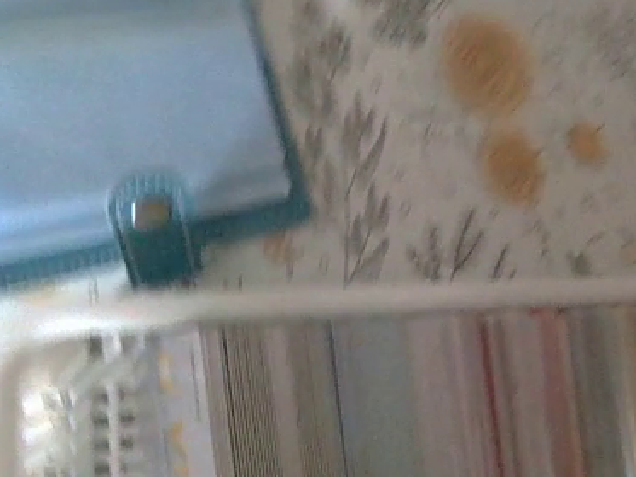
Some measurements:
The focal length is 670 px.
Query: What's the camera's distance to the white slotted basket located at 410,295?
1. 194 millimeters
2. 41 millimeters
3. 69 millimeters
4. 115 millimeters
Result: 1. 194 millimeters
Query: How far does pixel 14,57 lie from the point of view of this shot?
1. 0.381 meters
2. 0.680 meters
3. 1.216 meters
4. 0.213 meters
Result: 4. 0.213 meters
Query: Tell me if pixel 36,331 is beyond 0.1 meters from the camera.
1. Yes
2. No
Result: 1. Yes
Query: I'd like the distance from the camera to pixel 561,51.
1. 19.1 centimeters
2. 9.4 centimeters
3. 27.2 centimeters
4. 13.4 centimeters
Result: 3. 27.2 centimeters
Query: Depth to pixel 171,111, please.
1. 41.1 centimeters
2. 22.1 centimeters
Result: 2. 22.1 centimeters
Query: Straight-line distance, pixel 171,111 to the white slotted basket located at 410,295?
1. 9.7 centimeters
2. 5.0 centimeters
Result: 1. 9.7 centimeters
